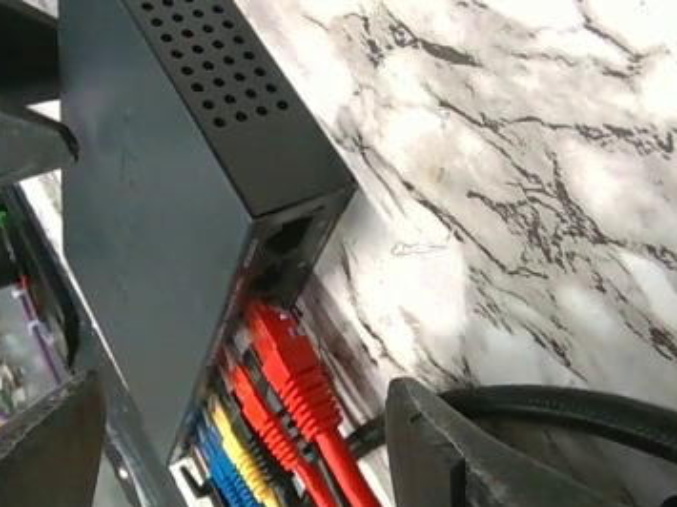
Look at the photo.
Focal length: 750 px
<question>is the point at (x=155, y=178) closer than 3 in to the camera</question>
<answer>No</answer>
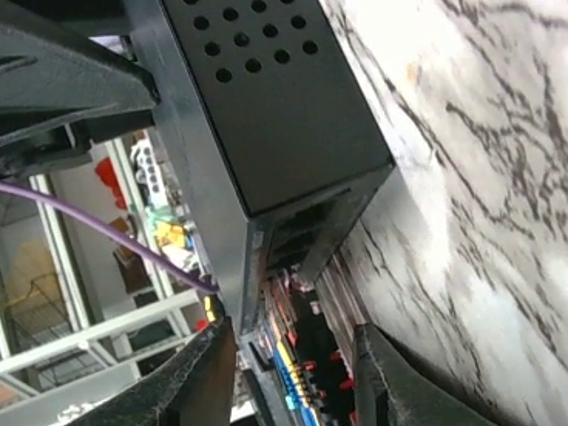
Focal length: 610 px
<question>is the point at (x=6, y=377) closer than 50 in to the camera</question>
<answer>No</answer>
